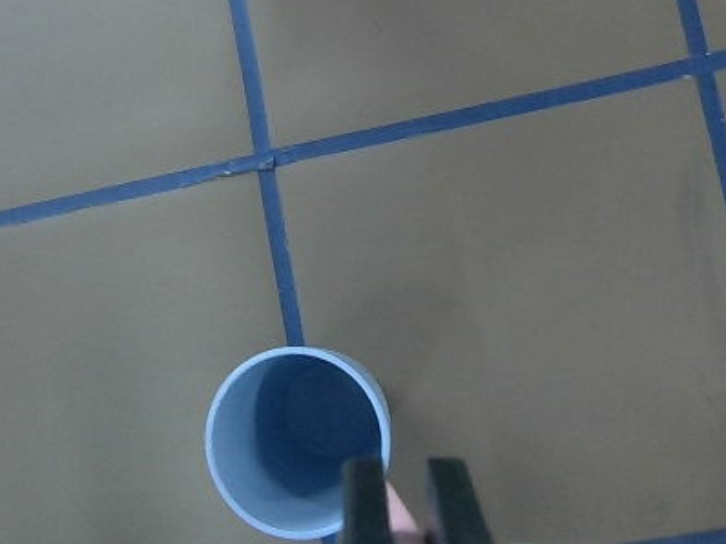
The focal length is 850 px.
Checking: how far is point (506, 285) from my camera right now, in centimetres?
45.6

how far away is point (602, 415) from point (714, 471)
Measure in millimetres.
60

